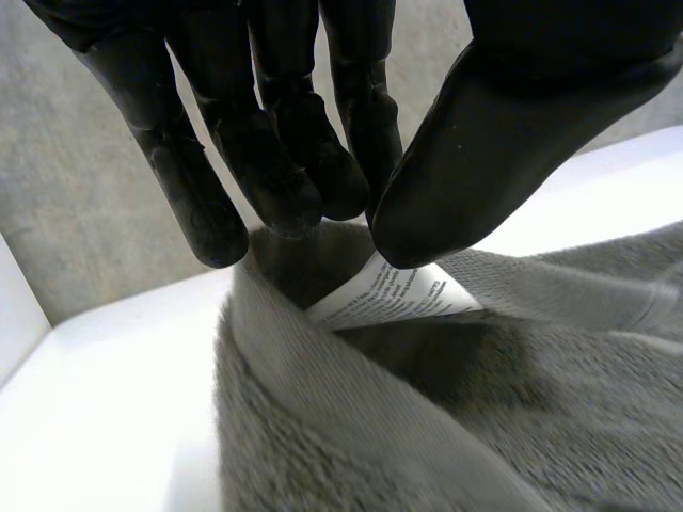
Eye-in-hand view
pixel (414,27) camera distance: 65.8 cm
more distant of pixel (102,371) / pixel (190,277): Pixel (190,277)
pixel (0,377) depth from viewpoint: 47.4 cm
pixel (51,491) observed depth: 31.0 cm
camera depth of pixel (165,326): 51.8 cm
pixel (58,211) distance from viewpoint: 57.7 cm
est. distance pixel (0,377) to pixel (190,277): 25.9 cm
distance from pixel (51,491) to pixel (58,211): 40.1 cm
